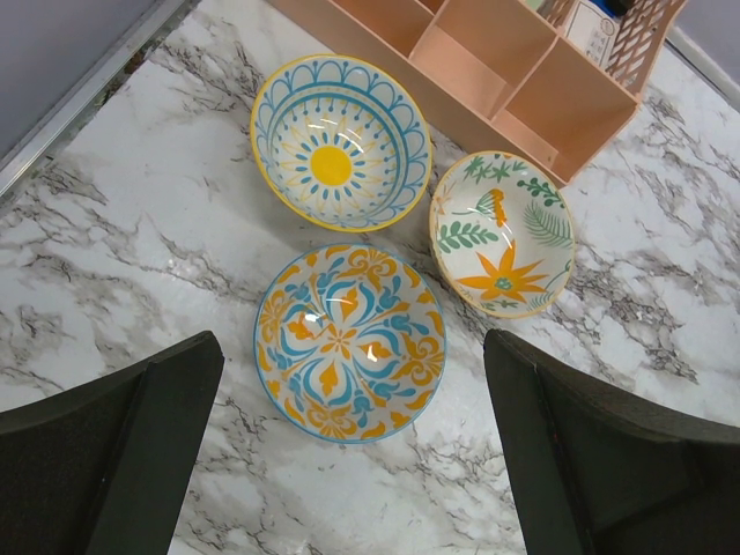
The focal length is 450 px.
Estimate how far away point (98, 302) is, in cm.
28.3
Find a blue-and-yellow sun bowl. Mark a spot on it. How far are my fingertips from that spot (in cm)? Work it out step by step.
Where the fingertips would meet: at (352, 340), depth ≈ 14.9 cm
Blue-and-yellow sun bowl: at (333, 141), depth ≈ 33.7 cm
Forward = object depth − fingertip depth = 33.7 − 14.9 = 18.8 cm
Right of the fingertips ≈ -2.3 cm
Down from the fingertips ≈ -12.4 cm
Straight-line distance = √(forward² + right² + down²) = √(18.8² + (-2.3)² + (-12.4)²) = 22.6 cm
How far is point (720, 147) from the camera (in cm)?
50.3
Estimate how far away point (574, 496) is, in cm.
8.5
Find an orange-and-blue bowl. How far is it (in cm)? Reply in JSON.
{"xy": [350, 342], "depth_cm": 32.0}
